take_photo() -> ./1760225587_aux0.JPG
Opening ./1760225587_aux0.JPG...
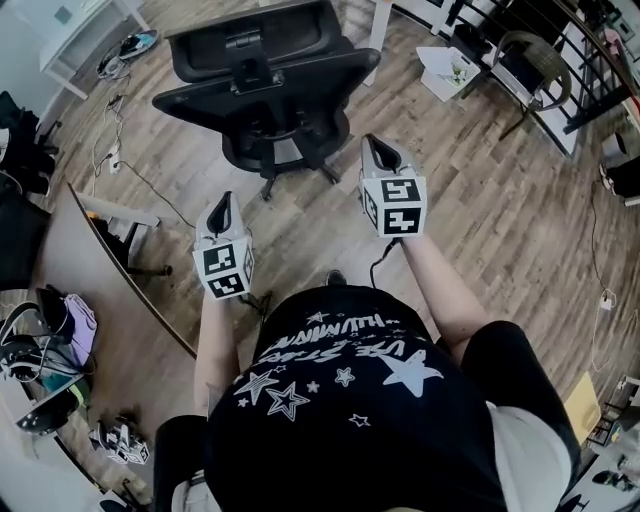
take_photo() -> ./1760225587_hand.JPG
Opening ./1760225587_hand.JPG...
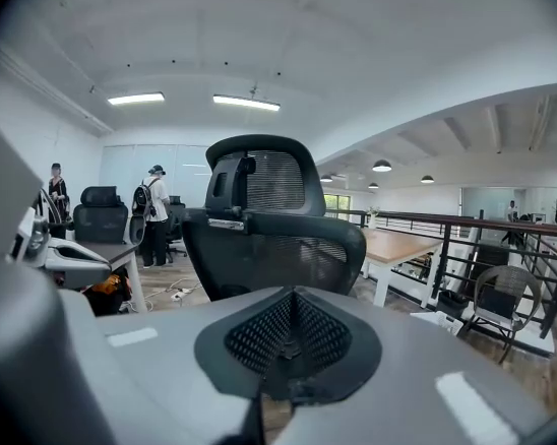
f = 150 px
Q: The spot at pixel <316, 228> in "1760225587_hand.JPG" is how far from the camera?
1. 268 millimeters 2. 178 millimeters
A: 1. 268 millimeters
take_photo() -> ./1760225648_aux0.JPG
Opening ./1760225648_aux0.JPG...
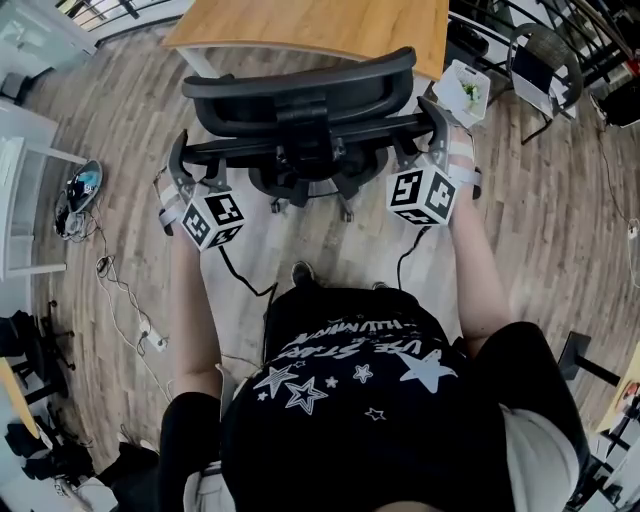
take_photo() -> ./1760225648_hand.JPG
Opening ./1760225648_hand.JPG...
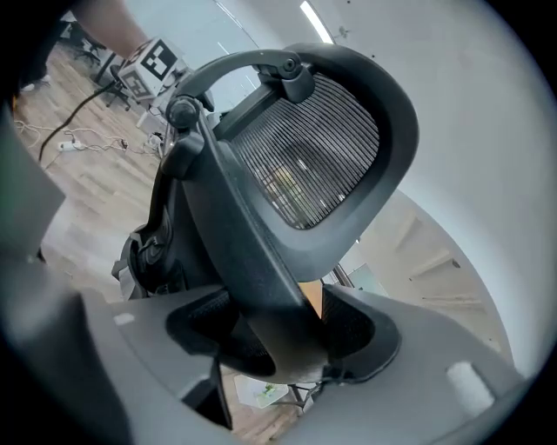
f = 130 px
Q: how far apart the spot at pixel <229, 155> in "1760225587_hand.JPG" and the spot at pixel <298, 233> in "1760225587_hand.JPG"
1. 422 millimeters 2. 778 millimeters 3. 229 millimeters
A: 3. 229 millimeters
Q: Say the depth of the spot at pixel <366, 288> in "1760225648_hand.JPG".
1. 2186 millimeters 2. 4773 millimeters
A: 2. 4773 millimeters
